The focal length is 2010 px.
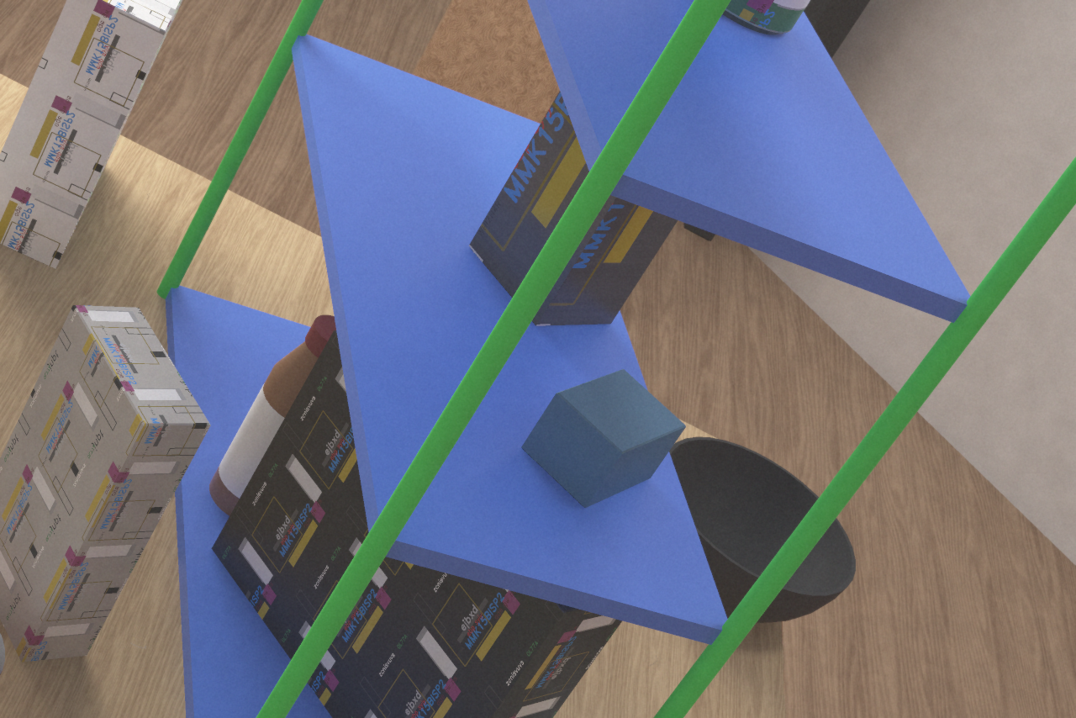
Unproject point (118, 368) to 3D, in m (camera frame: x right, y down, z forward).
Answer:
(-0.207, 0.005, 0.995)

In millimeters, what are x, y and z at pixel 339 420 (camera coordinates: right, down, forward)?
(-109, 34, 1100)

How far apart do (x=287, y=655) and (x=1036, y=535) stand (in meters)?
2.925

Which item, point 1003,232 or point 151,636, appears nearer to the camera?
point 151,636

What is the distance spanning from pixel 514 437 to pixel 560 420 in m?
0.033

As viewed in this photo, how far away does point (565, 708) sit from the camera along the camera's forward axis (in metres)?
1.245

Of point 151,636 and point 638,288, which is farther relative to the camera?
point 638,288

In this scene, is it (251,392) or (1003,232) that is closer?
(251,392)

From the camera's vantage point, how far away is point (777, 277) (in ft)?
13.762

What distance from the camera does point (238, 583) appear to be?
1165 millimetres

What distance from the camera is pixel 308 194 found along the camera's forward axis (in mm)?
3485

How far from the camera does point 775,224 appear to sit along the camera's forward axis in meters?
0.848

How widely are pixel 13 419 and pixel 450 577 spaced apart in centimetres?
31.6

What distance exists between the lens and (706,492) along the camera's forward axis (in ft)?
4.844

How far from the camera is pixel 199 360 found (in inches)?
52.10

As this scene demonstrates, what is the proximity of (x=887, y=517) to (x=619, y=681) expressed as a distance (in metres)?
2.384

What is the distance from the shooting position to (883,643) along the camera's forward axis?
3.263 m
